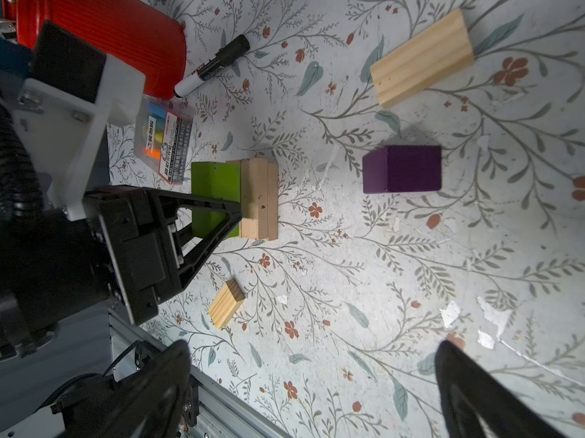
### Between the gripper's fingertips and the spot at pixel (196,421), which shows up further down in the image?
the spot at pixel (196,421)

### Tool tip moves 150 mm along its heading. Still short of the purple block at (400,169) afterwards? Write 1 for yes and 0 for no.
0

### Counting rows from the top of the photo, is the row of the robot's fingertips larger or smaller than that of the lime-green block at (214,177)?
larger

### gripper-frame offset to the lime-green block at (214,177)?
left: 80 mm / up: 20 mm / forward: 138 mm

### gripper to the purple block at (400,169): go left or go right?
right

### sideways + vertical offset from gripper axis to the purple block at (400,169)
right: 60 mm / up: 39 mm

